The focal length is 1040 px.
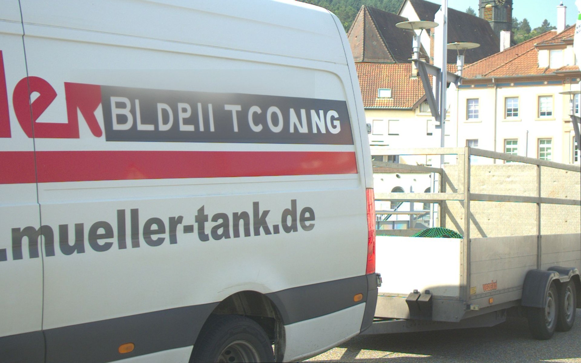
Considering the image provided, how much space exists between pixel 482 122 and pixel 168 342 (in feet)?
231

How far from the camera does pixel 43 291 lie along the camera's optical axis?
465 centimetres

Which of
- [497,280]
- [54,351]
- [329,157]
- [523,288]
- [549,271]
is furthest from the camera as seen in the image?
[549,271]

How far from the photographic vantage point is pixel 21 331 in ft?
14.9

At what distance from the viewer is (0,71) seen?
181 inches

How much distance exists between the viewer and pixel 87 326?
485 centimetres

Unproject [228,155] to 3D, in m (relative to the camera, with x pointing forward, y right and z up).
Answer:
(5.76, -0.33, 0.12)

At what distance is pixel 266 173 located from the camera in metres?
5.93

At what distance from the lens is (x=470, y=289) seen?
28.0ft

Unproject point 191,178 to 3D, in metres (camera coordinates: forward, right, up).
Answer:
(5.47, -0.51, 0.00)

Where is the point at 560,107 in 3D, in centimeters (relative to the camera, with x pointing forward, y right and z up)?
(7092, 1862, 477)

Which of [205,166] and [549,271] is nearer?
[205,166]

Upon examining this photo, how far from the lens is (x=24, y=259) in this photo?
181 inches

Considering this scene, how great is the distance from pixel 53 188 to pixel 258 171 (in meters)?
1.49

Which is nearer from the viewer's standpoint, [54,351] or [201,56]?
[54,351]

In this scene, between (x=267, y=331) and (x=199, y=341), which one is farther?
(x=267, y=331)

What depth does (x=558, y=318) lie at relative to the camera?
9909 mm

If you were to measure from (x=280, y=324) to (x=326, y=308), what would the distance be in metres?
0.30

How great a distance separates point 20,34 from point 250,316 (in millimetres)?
2505

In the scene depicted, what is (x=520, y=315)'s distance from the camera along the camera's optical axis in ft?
32.5

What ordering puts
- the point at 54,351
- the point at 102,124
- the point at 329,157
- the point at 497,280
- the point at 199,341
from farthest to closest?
the point at 497,280 → the point at 329,157 → the point at 199,341 → the point at 102,124 → the point at 54,351

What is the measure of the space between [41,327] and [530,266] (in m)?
5.97

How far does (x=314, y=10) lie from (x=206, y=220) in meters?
1.82
